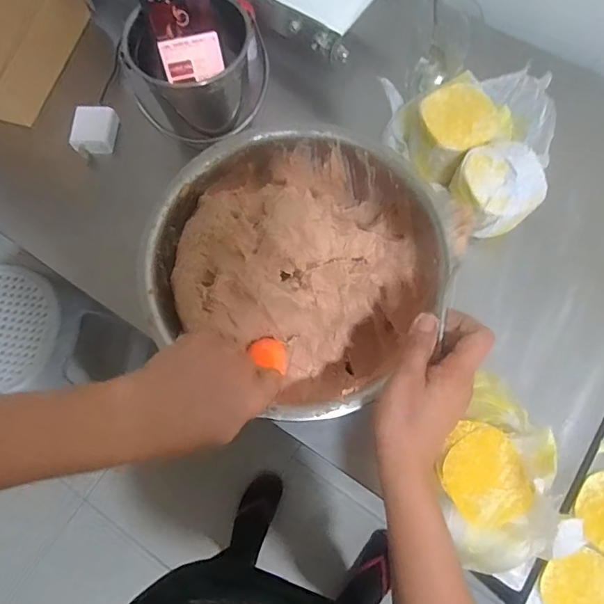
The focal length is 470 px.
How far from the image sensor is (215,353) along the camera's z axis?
321 mm

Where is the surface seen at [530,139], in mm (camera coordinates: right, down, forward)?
(279, -198, 571)

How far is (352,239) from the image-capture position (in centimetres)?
43.2

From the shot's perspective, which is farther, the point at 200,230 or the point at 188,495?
the point at 188,495

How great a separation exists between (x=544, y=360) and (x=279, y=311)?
34.0cm

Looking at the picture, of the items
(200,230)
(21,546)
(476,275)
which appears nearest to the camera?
(200,230)

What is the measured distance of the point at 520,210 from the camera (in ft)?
1.62

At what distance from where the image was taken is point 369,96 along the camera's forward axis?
0.66 meters

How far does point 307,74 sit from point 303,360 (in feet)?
1.42

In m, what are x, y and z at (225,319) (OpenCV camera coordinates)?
(-0.068, 0.016, 0.416)

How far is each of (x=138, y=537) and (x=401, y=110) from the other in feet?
4.34

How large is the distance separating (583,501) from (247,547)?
925mm

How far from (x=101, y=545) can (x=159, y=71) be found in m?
1.29

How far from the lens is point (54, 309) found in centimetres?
91.9

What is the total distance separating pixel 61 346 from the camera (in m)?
0.93

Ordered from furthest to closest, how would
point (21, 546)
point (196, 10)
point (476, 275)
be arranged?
point (21, 546) > point (476, 275) > point (196, 10)

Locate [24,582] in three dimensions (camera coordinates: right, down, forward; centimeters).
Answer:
(-74.4, 74.9, 125.1)

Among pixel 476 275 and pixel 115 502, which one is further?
pixel 115 502

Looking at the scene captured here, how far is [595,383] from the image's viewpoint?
529 millimetres

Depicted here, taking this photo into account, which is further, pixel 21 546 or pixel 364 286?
pixel 21 546

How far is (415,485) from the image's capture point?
33.4 cm

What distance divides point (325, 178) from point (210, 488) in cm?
111.3

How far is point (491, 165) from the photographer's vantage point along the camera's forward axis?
1.650 ft
